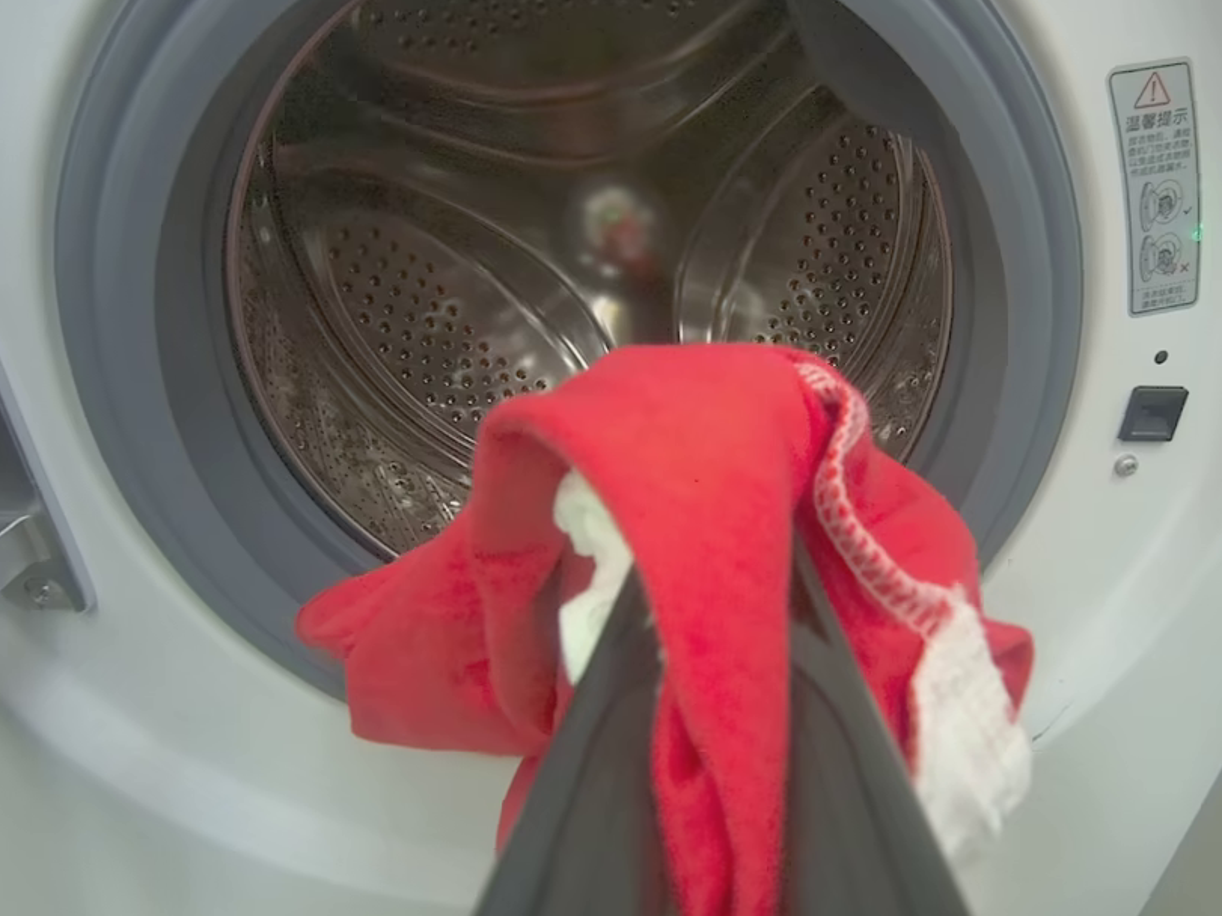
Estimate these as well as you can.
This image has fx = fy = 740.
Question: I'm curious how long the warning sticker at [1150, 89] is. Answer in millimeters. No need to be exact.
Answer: 79 mm

